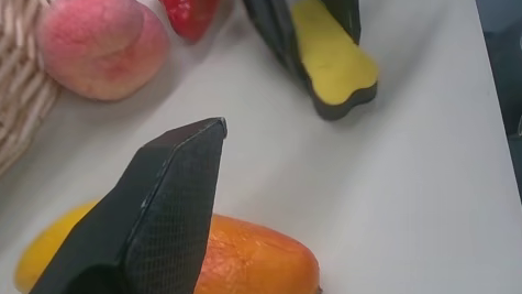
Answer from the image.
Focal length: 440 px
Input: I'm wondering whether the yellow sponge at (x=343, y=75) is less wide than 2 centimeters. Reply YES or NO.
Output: NO
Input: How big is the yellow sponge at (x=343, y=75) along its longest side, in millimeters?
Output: 63 millimeters
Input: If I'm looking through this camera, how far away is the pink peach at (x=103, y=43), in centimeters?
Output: 20 centimeters
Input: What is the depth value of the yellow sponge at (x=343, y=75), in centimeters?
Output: 23 centimeters
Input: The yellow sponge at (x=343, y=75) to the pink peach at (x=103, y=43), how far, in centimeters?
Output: 12 centimeters
